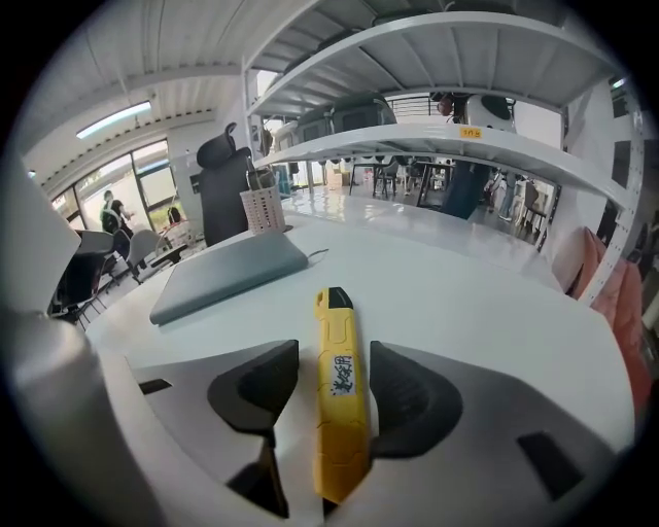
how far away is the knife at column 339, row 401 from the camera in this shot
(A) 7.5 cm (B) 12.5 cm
(A) 7.5 cm
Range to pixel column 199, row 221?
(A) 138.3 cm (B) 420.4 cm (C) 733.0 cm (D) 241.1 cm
(D) 241.1 cm
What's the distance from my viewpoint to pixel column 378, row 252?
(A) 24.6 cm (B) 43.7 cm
(A) 24.6 cm
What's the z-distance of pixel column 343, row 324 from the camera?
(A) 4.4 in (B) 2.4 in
(A) 4.4 in
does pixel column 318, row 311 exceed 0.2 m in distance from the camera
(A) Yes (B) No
(B) No
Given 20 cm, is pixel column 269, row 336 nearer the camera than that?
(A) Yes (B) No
(A) Yes
